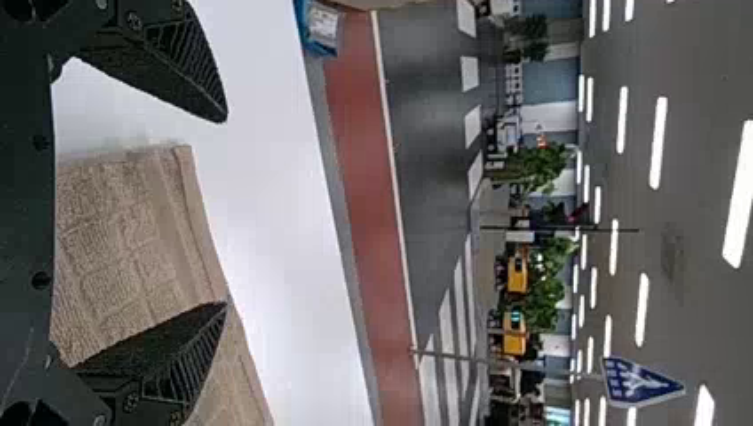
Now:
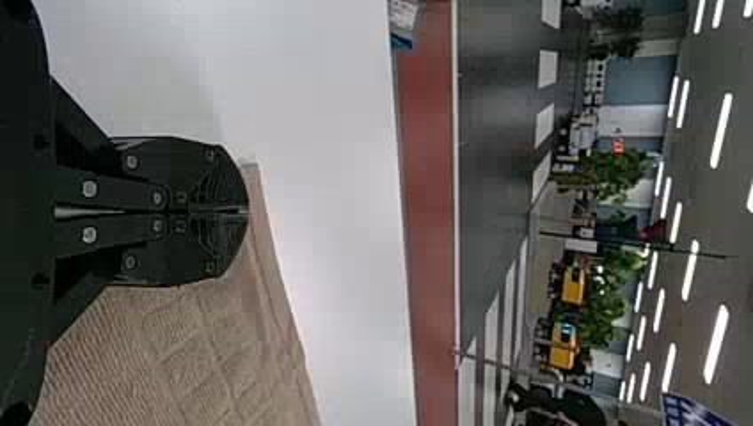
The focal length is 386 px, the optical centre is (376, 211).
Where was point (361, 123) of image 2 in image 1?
[276, 102]
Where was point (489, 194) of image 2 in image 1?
[428, 195]
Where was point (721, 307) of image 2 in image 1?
[642, 276]
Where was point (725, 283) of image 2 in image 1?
[643, 253]
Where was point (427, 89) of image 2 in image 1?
[356, 97]
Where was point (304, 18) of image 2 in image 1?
out of view
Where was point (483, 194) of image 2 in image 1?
[423, 195]
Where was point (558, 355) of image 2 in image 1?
[511, 343]
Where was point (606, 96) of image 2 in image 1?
[525, 96]
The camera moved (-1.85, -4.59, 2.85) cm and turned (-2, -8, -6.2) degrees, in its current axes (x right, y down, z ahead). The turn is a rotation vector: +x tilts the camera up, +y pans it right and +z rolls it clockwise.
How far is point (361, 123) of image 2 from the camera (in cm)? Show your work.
Same point in image 1: (276, 102)
Lens distortion: small
Corrected for the turn = (276, 102) rotated by (2, 8, 6.2) degrees = (344, 83)
Parallax in y = 83 - 123 = -40 px
Pixels from centre = 83 - 211 = -128 px
Depth = (focal length × move down - pixels from centre × move ahead) / parallax = (386 × (-4.59) - (-128) × 2.85) / (-40) = (-1771.74 - (-364.8)) / (-40) = -1406.94 / (-40) = 35.2 cm
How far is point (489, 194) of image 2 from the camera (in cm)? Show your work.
Same point in image 1: (428, 195)
Lens distortion: small
Corrected for the turn = (428, 195) rotated by (2, 8, 6.2) degrees = (487, 190)
Parallax in y = 190 - 194 = -4 px, too small to triangulate
Depth by eye ≈ 391.0 cm
